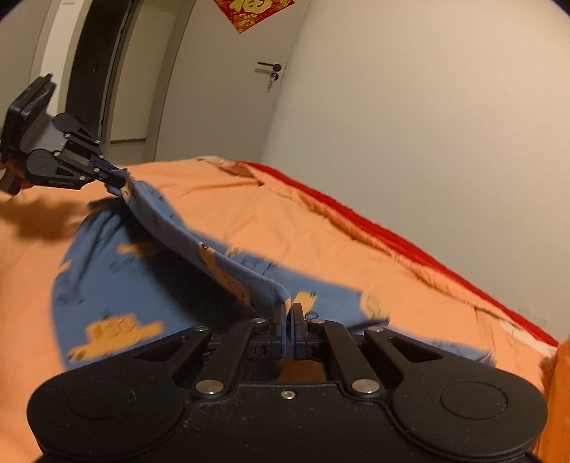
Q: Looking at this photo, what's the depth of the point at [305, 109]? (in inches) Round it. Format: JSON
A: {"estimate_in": 61}
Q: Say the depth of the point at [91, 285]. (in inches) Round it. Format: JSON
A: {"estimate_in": 9}
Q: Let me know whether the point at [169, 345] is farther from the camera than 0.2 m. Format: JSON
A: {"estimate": false}
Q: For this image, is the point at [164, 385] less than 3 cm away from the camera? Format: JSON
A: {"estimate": false}
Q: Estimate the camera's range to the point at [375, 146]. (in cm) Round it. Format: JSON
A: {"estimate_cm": 139}
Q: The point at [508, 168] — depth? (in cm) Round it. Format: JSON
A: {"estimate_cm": 101}
